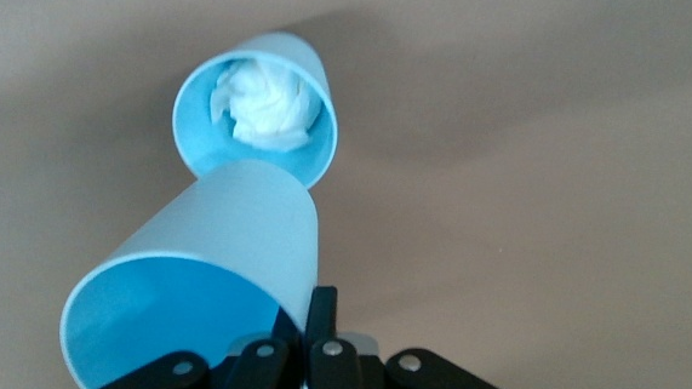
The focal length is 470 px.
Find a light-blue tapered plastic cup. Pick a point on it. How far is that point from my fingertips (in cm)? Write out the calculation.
Where the fingertips would meet: pixel (311, 308), depth ≈ 16.4 cm
Light-blue tapered plastic cup: pixel (206, 144), depth ≈ 23.4 cm
Forward = object depth − fingertip depth = 23.4 − 16.4 = 7.0 cm
Right of the fingertips ≈ -5.7 cm
Down from the fingertips ≈ -5.6 cm
Distance = √(forward² + right² + down²) = √(7.0² + (-5.7)² + (-5.6)²) = 10.6 cm
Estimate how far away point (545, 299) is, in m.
0.367
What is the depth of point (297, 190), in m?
0.190
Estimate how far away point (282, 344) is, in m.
0.120
